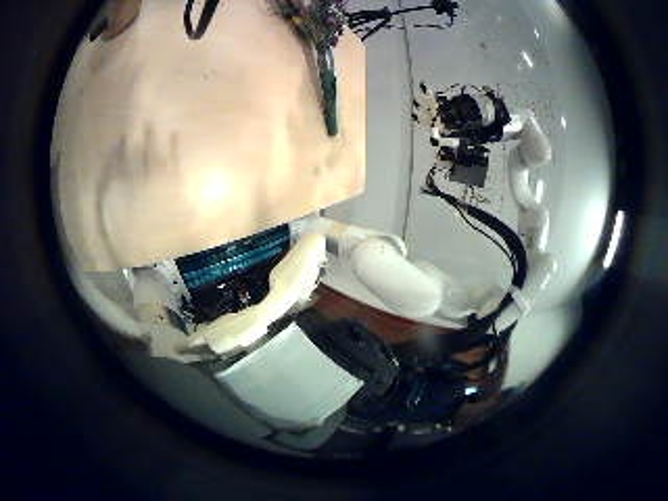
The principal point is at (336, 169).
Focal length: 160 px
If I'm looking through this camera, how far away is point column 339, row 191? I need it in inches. approx. 23.2 inches
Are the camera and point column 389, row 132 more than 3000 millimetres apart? no
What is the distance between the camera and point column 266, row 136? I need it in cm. approx. 32.5 centimetres
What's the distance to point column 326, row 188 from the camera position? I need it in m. approx. 0.523 metres
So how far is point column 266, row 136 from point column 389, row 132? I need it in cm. approx. 101.1 centimetres
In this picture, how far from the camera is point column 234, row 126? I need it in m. approx. 0.264 metres
